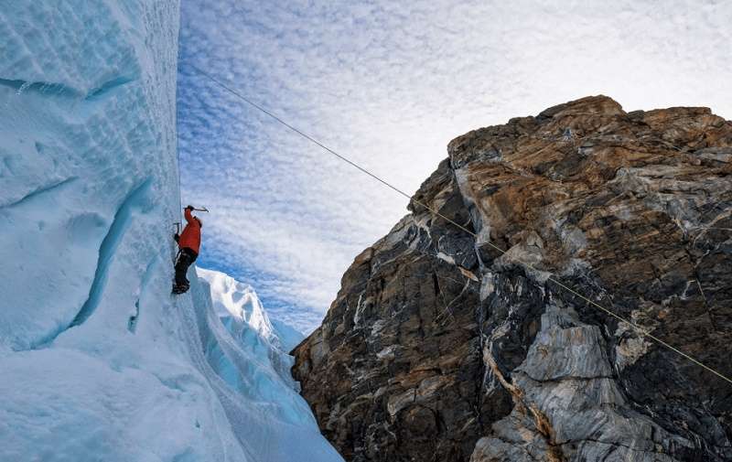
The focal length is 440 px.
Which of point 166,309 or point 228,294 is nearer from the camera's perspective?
point 166,309

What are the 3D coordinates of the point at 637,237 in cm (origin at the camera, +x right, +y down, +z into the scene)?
(825, 19, 1338)

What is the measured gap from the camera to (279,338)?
86.9 feet

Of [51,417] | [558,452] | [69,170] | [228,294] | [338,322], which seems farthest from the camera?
[228,294]

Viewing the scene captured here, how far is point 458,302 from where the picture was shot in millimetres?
17000

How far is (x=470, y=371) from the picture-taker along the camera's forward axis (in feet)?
50.2

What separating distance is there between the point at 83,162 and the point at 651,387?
13.7 meters

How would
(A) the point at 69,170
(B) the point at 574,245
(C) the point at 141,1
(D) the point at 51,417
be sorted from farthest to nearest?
(B) the point at 574,245 > (C) the point at 141,1 > (A) the point at 69,170 > (D) the point at 51,417

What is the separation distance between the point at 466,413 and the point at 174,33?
46.2ft

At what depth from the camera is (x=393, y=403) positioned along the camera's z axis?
15.8m

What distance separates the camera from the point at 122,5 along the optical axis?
24.3 feet

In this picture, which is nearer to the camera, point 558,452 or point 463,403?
point 558,452

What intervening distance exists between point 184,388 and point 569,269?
38.4 ft

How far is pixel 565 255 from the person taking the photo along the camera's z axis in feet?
46.7

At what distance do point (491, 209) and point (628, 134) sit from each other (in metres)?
5.65

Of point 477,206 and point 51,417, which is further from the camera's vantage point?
point 477,206

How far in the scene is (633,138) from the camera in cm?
1595

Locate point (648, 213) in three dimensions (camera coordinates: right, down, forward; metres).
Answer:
(8.64, -0.53, 13.48)

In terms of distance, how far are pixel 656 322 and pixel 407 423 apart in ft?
27.3

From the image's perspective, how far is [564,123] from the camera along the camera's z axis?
58.7ft

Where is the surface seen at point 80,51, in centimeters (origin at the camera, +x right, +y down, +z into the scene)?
(-403, -253, 621)

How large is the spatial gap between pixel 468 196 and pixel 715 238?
785 centimetres

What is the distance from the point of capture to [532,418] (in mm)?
12766
